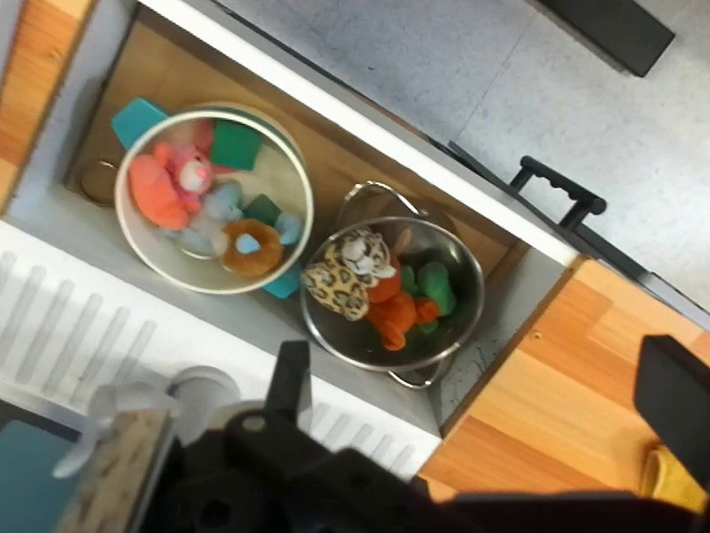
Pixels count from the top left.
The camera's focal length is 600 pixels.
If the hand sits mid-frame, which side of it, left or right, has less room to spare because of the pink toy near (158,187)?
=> left
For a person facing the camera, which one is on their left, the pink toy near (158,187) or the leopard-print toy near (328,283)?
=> the leopard-print toy
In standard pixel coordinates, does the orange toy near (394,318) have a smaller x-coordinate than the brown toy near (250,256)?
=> no
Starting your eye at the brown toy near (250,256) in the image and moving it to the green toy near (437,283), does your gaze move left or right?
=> right
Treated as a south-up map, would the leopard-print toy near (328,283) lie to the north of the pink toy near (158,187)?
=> yes
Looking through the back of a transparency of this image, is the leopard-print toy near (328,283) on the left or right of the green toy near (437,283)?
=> right
